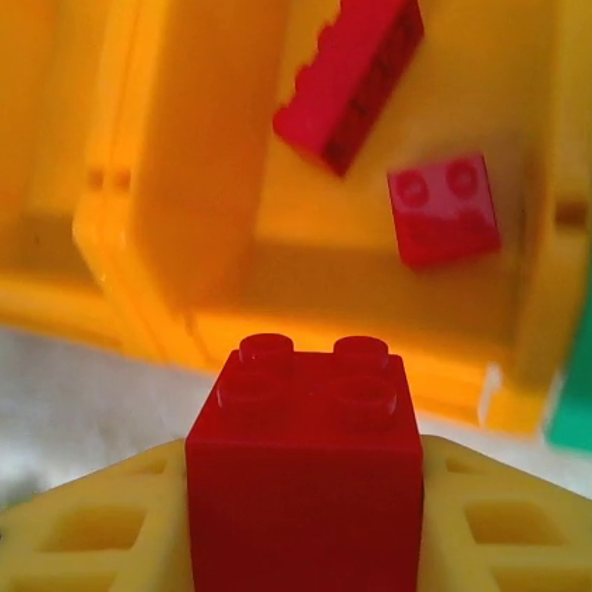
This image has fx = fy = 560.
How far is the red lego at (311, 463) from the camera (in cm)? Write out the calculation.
Real span: about 2.9 cm
Edge pixels: (187, 463), (421, 463)
Span in the image = 421 - 187 = 234 px
Distance = focal length * real span / span in the image = 560 * 2.9 / 234 = 6.9 cm
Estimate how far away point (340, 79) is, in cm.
18.2
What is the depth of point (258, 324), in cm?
17.2
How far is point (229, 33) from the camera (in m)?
0.182
